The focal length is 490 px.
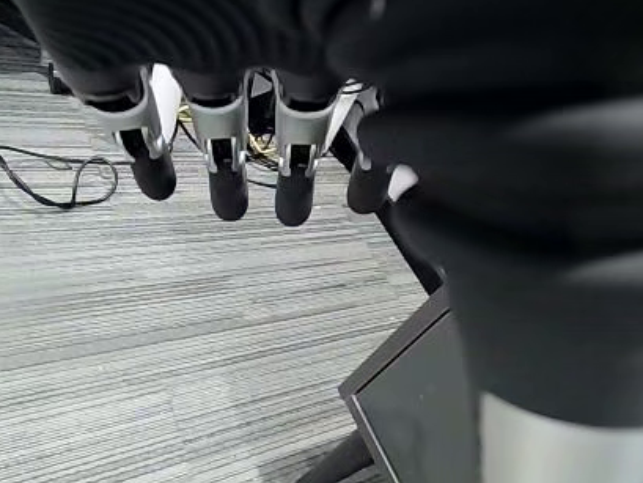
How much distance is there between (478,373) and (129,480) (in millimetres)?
585

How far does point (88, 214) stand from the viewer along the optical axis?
77.8 cm

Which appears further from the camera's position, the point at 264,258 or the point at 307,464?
the point at 264,258

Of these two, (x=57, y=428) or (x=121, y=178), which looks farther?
(x=121, y=178)

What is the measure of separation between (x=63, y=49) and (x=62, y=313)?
26.35 inches

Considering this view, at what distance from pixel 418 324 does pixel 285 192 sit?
268 mm

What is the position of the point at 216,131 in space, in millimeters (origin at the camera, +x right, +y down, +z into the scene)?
(-34, -35, 157)

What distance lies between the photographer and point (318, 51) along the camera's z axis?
7.4 cm

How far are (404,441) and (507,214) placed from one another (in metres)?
0.42

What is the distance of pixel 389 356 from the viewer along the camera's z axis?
1.483 ft

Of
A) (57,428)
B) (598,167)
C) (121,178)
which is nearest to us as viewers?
(598,167)

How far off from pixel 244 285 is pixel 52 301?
0.30 meters

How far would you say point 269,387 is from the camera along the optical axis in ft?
2.32

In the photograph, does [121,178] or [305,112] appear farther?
[121,178]

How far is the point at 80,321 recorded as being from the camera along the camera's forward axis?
25.63 inches

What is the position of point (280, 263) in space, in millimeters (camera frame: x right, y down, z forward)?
(-75, 40, 882)

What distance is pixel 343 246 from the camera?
3.228 ft

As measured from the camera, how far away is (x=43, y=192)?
0.77 meters

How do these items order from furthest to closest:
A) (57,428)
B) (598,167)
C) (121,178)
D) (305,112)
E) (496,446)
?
(121,178) > (57,428) > (305,112) > (496,446) > (598,167)

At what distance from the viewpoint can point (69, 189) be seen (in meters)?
0.79

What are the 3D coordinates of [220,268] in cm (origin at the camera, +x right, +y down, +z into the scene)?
(-17.2, 4.6, 82.1)

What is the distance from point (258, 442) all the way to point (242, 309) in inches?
8.74

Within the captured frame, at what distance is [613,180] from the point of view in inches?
2.06
